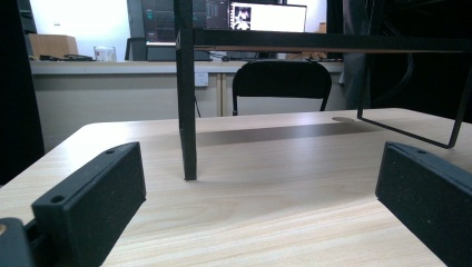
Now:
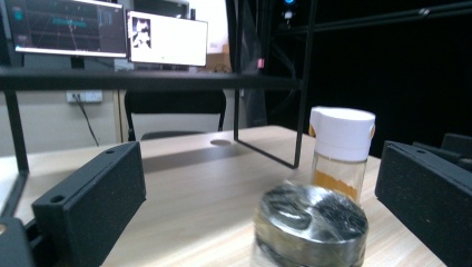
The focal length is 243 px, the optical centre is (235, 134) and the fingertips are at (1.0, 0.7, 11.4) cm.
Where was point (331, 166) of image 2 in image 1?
out of view
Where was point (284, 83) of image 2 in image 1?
[437, 45]
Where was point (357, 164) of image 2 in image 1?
out of view
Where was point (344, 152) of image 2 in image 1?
out of view
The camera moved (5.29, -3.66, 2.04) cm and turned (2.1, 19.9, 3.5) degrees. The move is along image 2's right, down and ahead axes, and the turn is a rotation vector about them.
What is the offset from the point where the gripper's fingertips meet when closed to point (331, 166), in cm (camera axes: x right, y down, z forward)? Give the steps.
Same point in image 1: out of view, so can't triangulate
Estimated depth ≈ 23.3 cm
Right of the camera = (x - centre x) · depth / focal length = (331 - 235) · 23.3 / 243 = 9.2 cm
Down from the camera = (y - centre y) · depth / focal length = (166 - 134) · 23.3 / 243 = 3.1 cm
From the fingertips = (right, down, depth) - fingertips = (9.2, 3.1, 23.3) - (1.0, 0.7, 11.4) = (8.2, 2.4, 11.9) cm
Between the fingers? no
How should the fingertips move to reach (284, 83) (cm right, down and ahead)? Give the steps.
Same point in image 1: (437, 45)
Lens distortion: small
Corrected for the turn = (437, 45) rotated by (-2.1, -19.9, -3.5) degrees = (317, 62)
Parallax in x = 317 - 284 = 33 px
Pixels from centre = 317 - 235 = 82 px
Depth = (focal length · move right - pixels from centre · move ahead) / parallax = (243 · 5.29 - 82 · 2.04) / 33 = (1285.47 - 167.28) / 33 = 1118.19 / 33 = 33.9 cm
Right of the camera = (x - centre x) · depth / focal length = (284 - 235) · 33.9 / 243 = 6.8 cm
Down from the camera = (y - centre y) · depth / focal length = (83 - 134) · 33.9 / 243 = -7.1 cm
From the fingertips = (right, down, depth) - fingertips = (6.8, -7.1, 33.9) - (1.0, 0.7, 11.4) = (5.8, -7.8, 22.5) cm
Between the fingers? no
